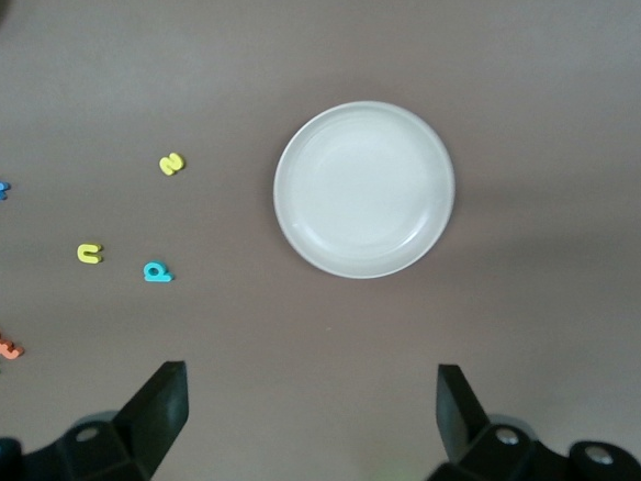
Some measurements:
in-hand camera vertical offset from the tool axis to the beige plate @ (364, 190) (millimeters; count up as positive): 54
